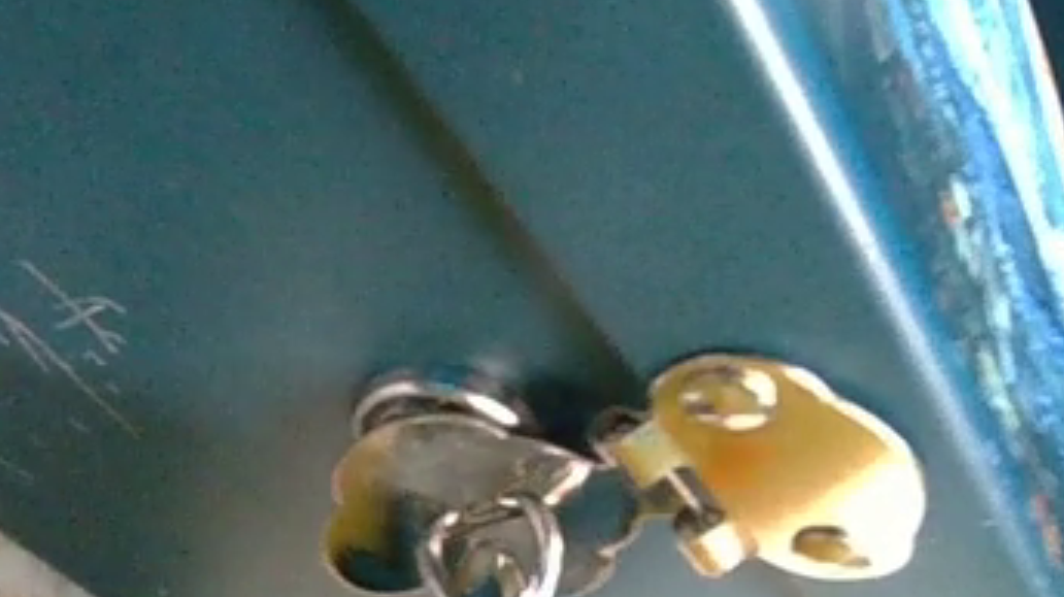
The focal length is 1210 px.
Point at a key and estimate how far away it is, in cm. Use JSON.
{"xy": [419, 474], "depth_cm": 7.4}
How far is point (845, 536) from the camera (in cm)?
7.4
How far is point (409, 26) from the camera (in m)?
0.050
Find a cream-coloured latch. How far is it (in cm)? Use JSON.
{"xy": [774, 474], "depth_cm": 6.9}
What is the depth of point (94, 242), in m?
0.066
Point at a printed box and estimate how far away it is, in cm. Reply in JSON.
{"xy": [109, 26], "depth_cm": 5.5}
